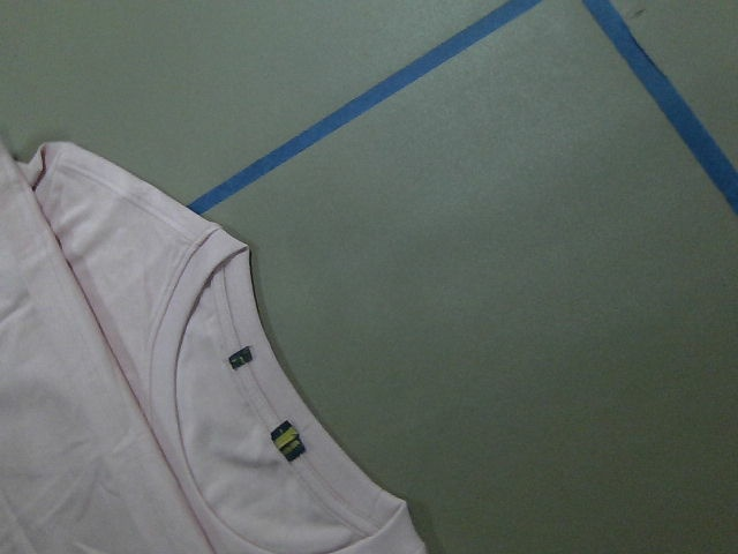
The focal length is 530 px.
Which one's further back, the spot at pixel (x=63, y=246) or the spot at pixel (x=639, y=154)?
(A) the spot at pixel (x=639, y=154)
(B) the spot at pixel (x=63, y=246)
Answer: (B)
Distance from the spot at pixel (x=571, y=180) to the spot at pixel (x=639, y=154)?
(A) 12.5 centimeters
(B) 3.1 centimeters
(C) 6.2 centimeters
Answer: (B)
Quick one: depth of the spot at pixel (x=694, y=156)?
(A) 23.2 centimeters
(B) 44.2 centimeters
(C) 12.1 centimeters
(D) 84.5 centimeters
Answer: (A)
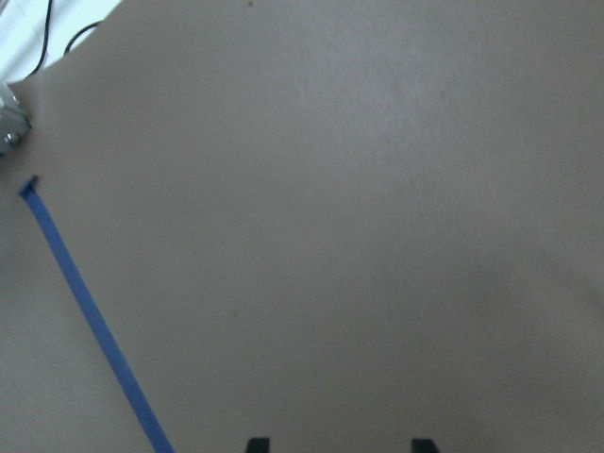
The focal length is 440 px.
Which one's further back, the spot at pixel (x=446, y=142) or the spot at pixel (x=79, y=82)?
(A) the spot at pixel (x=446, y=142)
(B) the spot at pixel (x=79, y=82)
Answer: (B)
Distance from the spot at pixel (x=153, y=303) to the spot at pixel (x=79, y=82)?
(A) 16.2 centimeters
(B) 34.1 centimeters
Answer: (A)
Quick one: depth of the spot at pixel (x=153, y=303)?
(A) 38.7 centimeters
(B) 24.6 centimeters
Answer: (B)
